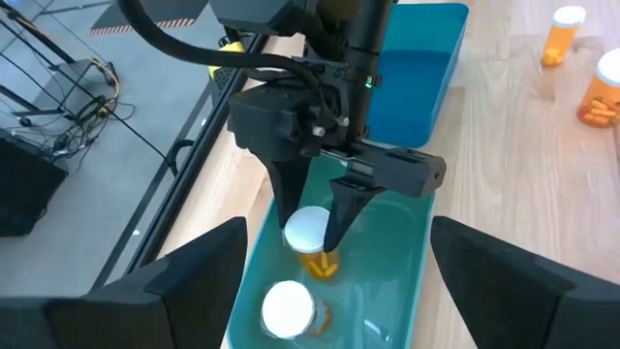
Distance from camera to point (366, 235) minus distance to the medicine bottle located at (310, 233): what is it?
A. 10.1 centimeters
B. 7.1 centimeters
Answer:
B
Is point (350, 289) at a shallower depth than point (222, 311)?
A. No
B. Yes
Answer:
A
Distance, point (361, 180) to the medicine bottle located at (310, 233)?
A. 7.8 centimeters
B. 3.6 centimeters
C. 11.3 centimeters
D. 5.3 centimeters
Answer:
A
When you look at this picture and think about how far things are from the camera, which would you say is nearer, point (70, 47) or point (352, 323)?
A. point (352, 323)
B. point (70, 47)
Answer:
A
